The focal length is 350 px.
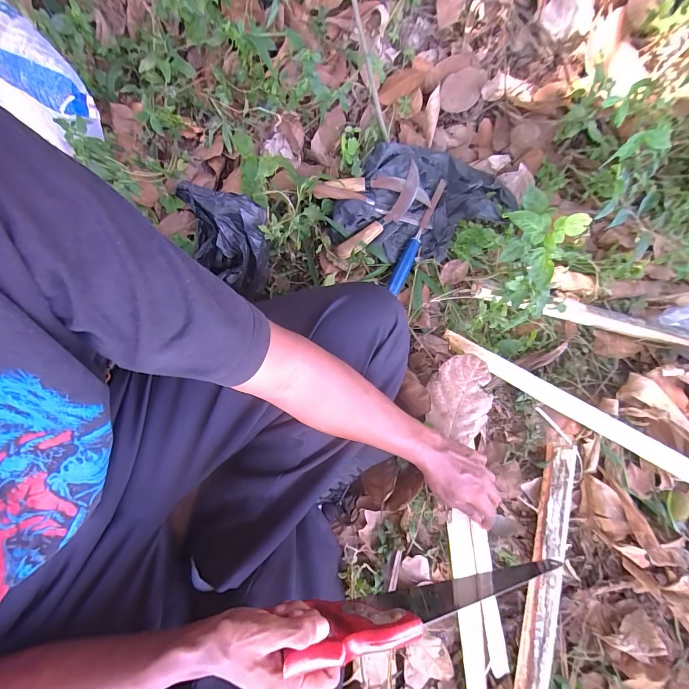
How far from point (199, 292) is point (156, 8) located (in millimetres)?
633

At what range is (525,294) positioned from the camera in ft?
1.589

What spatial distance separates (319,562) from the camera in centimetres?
46.9

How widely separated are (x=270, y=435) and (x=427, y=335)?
0.319 meters

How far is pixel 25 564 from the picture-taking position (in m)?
0.312

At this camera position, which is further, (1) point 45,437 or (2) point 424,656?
(2) point 424,656

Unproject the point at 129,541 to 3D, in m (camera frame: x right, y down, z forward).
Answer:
(-0.232, 0.212, 0.378)

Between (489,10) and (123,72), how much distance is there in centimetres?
67.3

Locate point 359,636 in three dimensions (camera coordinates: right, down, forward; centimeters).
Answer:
(1.4, 26.4, 31.7)

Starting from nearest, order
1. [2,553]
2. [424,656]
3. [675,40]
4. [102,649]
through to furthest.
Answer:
[2,553], [102,649], [424,656], [675,40]

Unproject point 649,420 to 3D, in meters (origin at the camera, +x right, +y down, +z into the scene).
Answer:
(0.482, 0.119, 0.554)

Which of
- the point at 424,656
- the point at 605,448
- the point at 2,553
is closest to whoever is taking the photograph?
the point at 2,553

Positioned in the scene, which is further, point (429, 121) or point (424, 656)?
point (429, 121)

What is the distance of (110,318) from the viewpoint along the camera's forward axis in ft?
0.711

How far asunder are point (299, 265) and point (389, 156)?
0.793 feet

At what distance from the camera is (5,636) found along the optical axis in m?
0.313

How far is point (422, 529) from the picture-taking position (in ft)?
1.783

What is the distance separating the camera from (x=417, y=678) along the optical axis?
0.484 meters

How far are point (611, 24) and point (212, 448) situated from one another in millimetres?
1025

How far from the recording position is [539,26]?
2.155 ft

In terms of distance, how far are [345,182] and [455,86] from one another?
0.295 meters

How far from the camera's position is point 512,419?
601 mm
